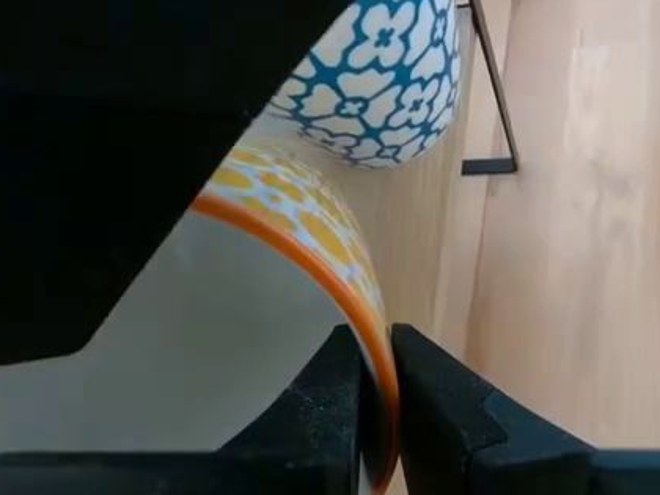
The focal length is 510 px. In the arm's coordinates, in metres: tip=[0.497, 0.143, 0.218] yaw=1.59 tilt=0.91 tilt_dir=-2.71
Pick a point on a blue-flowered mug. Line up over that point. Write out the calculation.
Blue-flowered mug: at (363, 101)
Spot straight below the gripper: (380, 342)
Gap right in the picture ~ -0.008 m
Gap up in the picture ~ 0.081 m
Picture right, in the arm's axes = (cos(yaw), sin(yaw)) = (cos(1.59), sin(1.59)) = (-0.019, 1.000)
Picture up, in the arm's axes = (-sin(yaw), cos(yaw)) = (-1.000, -0.019)
Move = gap right * picture right + gap up * picture up = -0.008 * (-0.019, 1.000) + 0.081 * (-1.000, -0.019) = (-0.081, -0.010) m
Target = tip + move = (0.497, 0.143) + (-0.081, -0.010) = (0.416, 0.133) m
Distance to move = sqrt((-0.081)**2 + (-0.010)**2) = 0.082 m
Lined up before moving (within 0.02 m)? 0.082 >= 0.02, so no
